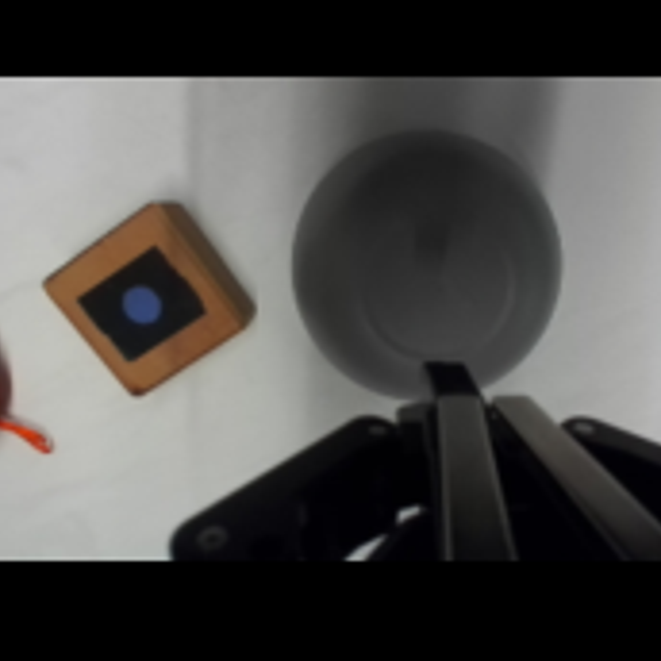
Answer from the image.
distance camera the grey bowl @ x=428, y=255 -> The depth is 24.6 cm.
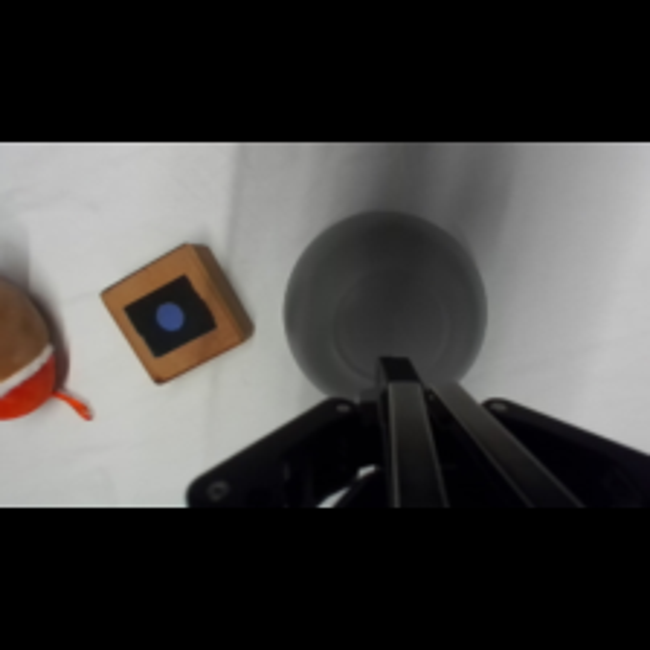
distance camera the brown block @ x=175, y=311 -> The depth is 28.4 cm.
